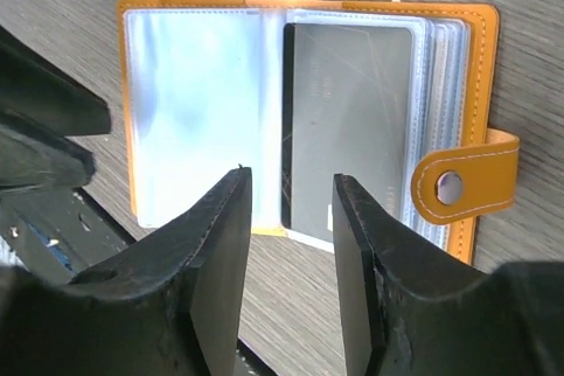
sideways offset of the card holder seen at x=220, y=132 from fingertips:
Left: 2.9 centimeters.
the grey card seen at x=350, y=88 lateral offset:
Right: 2.3 centimeters.
